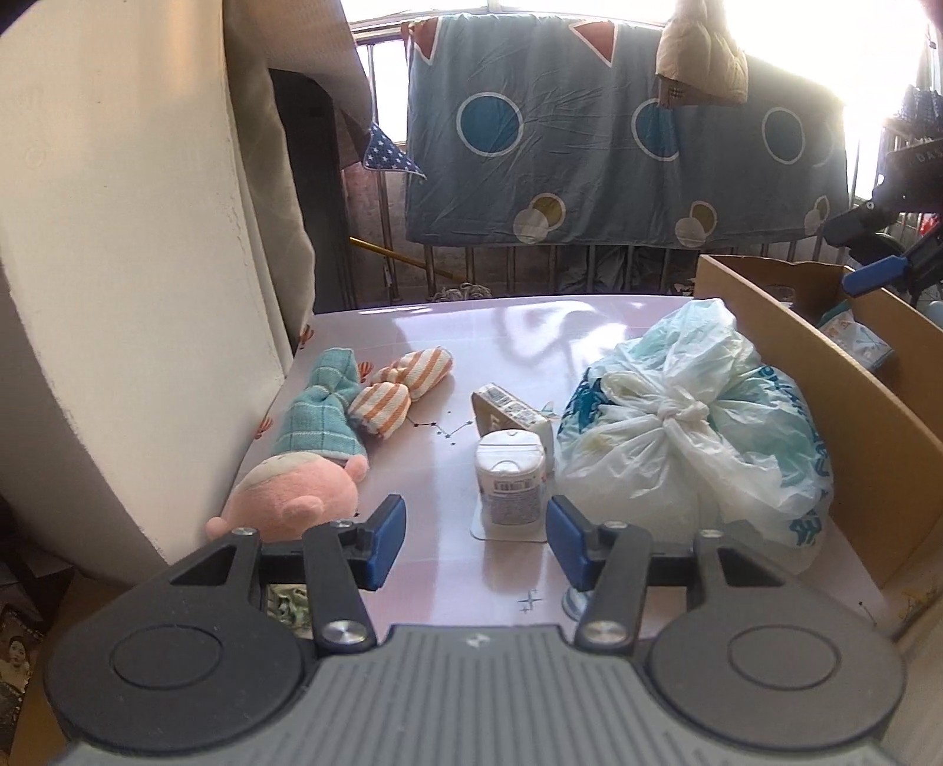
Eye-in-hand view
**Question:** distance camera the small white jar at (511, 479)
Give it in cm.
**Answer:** 26.2 cm

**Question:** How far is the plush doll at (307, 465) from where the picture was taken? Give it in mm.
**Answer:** 273 mm

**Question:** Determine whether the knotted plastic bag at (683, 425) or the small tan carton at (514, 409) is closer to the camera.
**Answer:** the knotted plastic bag

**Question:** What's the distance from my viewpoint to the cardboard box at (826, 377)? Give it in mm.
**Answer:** 262 mm

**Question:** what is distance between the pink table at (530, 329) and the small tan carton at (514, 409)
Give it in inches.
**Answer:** 9.0 in

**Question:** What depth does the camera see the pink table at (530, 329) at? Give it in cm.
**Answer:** 52.8 cm

